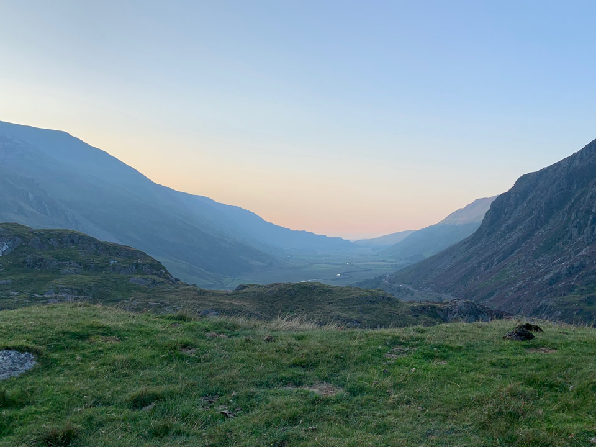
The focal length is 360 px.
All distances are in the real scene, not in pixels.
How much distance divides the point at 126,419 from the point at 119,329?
26.1 ft

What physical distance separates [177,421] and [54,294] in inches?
2080

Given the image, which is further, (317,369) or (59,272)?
(59,272)

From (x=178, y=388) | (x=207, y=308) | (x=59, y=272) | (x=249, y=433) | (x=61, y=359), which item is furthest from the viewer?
(x=59, y=272)

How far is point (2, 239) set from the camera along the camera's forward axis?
66458 mm

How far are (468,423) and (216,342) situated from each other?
439 inches

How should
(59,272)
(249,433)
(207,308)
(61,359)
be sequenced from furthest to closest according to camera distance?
(59,272)
(207,308)
(61,359)
(249,433)

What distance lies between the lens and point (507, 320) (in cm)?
2486

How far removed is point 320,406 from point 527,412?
5.80 metres

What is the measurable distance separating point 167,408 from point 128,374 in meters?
3.10

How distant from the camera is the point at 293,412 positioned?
10.4m

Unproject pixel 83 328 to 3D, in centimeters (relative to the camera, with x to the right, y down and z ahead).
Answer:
(-940, 468, 1709)

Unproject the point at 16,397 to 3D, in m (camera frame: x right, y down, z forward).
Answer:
(-8.18, 5.12, 11.50)

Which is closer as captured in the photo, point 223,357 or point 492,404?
point 492,404

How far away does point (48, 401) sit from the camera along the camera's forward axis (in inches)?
452

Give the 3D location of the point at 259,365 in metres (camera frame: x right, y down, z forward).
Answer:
(-1.39, 5.51, 14.08)

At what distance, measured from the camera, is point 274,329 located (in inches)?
821

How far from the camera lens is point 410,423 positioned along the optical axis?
31.7 feet

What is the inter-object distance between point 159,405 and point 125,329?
7.70 m

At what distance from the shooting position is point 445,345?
643 inches

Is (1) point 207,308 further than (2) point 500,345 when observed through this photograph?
Yes

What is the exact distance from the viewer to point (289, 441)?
9113 mm

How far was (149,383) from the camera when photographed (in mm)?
12603
